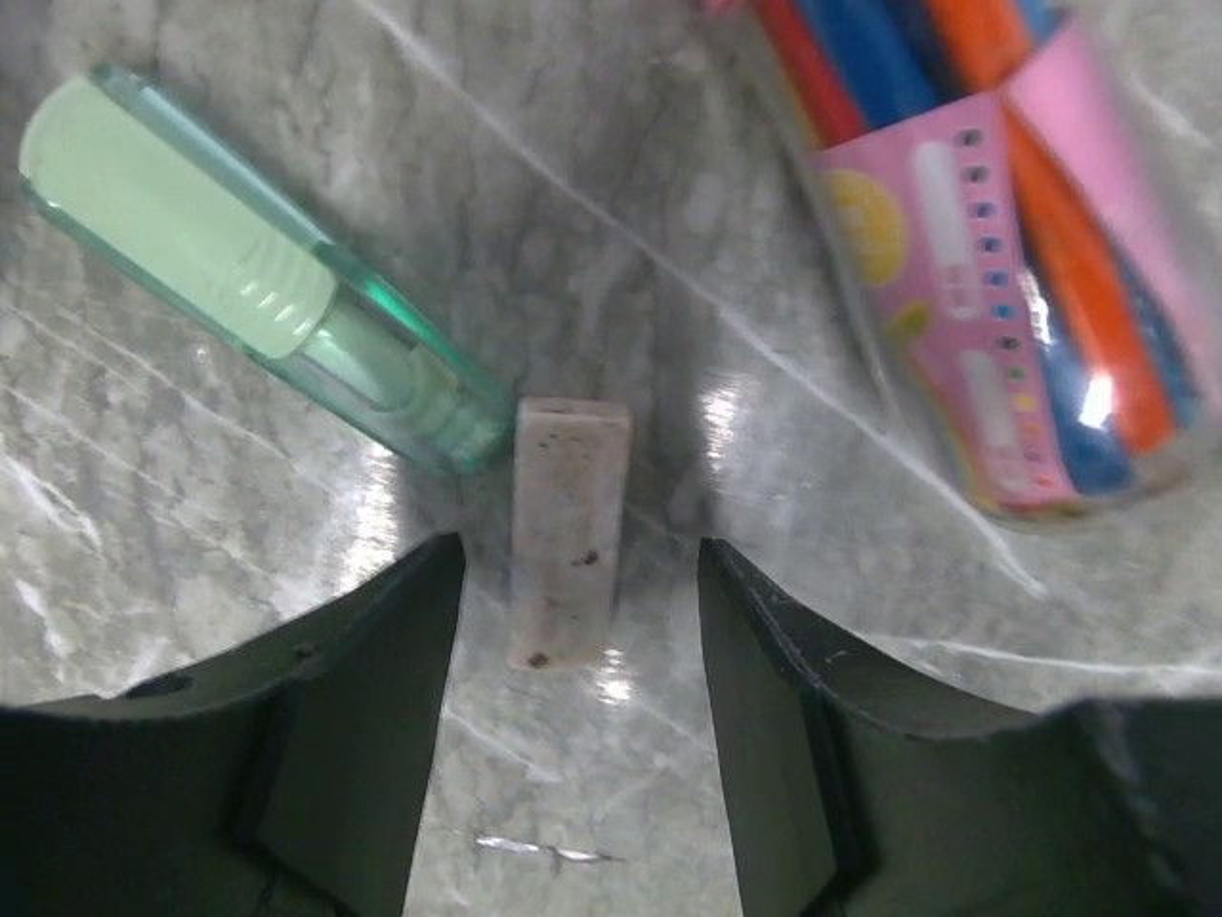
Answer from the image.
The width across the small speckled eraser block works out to 20 mm.
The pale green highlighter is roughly 25 mm across.
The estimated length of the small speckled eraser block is 54 mm.
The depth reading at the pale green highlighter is 112 mm.
